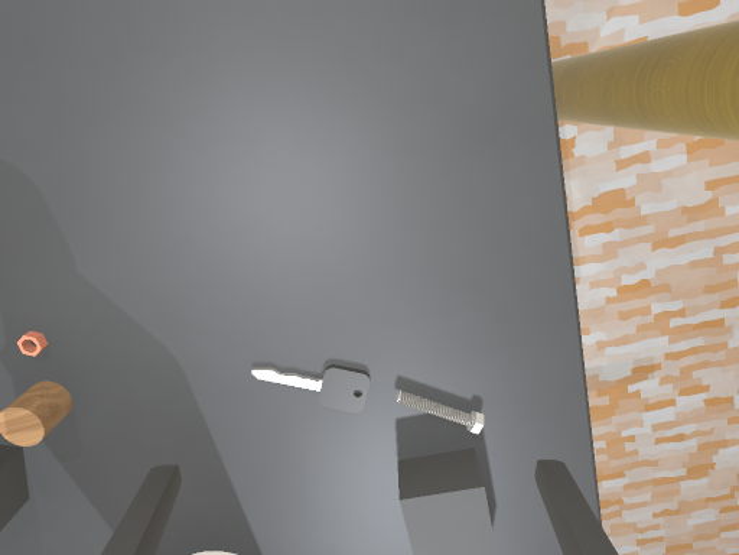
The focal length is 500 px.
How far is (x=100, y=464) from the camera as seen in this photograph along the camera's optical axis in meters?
0.254

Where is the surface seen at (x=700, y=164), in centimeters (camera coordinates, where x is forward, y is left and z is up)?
(92.4, -61.6, 21.1)

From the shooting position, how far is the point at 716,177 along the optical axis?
0.931 meters

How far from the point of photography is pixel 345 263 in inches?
8.43

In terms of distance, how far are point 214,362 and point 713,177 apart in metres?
1.028

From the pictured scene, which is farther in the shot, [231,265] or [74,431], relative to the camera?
[74,431]

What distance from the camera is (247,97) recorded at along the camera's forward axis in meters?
0.192

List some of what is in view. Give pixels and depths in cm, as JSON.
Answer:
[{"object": "cylinder", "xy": [35, 414], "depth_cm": 21.9}, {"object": "block", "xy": [445, 505], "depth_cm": 22.4}, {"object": "bolt", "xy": [443, 411], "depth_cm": 23.0}, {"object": "nut", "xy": [29, 347], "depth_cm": 22.9}, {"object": "key", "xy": [329, 386], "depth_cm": 23.1}]

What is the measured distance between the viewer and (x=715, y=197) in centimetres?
94.4

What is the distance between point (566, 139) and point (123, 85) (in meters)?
0.874

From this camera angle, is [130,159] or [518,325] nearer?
[130,159]

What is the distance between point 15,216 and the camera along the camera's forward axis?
0.210 m

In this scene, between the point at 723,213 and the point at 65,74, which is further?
the point at 723,213

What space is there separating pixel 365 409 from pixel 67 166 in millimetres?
167

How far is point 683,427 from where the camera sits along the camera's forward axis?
43.97 inches

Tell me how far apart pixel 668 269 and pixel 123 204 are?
1054mm

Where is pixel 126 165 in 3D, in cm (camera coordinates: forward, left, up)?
(20.2, 9.9, 4.6)

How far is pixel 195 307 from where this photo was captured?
0.223m
